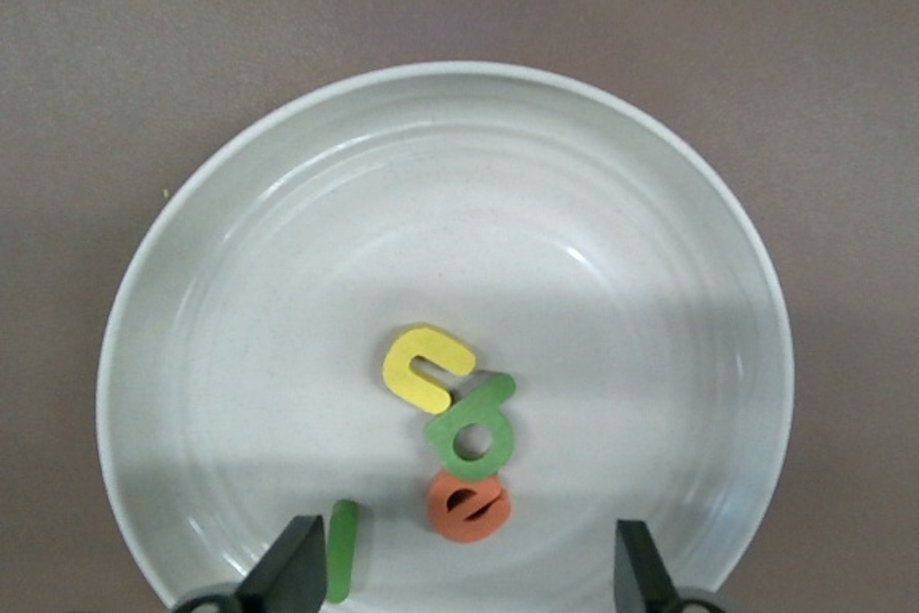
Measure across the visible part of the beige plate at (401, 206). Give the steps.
True size ≈ 19.6 cm
Opposite edges: (98, 381), (793, 381)
Apparent size = 793 - 98 = 695 px
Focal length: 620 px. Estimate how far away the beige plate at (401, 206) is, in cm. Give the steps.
Distance from the camera = focal length · true size / apparent size = 620 · 19.6 / 695 = 17.5 cm
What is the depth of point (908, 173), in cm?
21.2
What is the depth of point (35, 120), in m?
0.168
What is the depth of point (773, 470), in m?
0.196
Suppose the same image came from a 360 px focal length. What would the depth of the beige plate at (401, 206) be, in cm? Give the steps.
Distance from the camera = focal length · true size / apparent size = 360 · 19.6 / 695 = 10.2 cm
